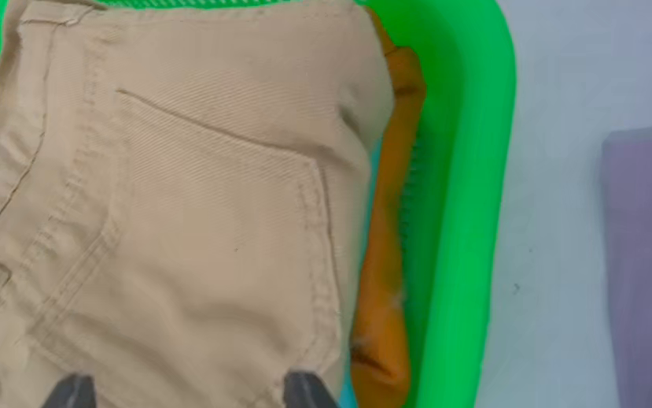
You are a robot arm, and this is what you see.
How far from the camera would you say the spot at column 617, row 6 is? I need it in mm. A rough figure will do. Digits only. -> 297
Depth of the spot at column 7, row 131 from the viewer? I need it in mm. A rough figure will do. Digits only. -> 284
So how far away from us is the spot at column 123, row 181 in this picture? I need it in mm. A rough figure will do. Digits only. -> 252
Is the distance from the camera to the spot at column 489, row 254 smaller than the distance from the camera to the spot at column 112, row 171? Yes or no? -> Yes
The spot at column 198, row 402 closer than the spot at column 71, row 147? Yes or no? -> Yes
